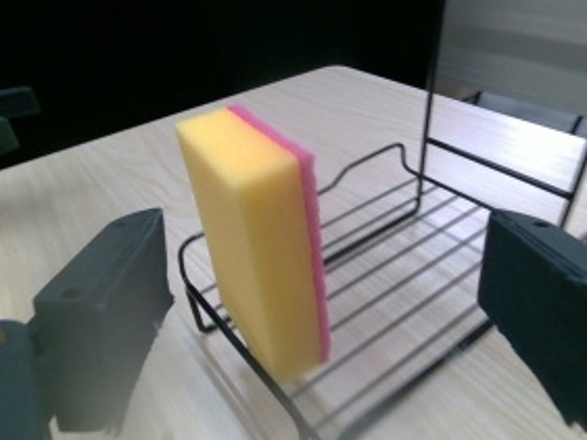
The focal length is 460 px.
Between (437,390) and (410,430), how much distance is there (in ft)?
0.089

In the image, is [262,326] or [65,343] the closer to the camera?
[65,343]

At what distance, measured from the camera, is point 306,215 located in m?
0.162

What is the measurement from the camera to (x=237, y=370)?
257 millimetres

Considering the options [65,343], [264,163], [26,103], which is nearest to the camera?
[65,343]

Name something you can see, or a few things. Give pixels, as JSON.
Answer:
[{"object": "black wire basket", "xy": [385, 261]}]

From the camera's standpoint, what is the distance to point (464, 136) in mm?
457

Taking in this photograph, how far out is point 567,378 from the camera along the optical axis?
7.6 cm

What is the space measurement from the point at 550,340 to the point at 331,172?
0.351 meters

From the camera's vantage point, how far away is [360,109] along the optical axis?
1.756ft

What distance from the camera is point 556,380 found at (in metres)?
0.079

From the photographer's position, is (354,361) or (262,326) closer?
(262,326)

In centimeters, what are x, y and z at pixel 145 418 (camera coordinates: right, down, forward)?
(-7.7, 10.3, 23.7)

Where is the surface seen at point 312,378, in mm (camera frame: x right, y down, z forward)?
(10, 86, 249)

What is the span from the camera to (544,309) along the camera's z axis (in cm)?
8.1

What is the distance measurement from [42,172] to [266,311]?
1.320 ft

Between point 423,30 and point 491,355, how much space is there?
1.183m

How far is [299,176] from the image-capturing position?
0.504 feet
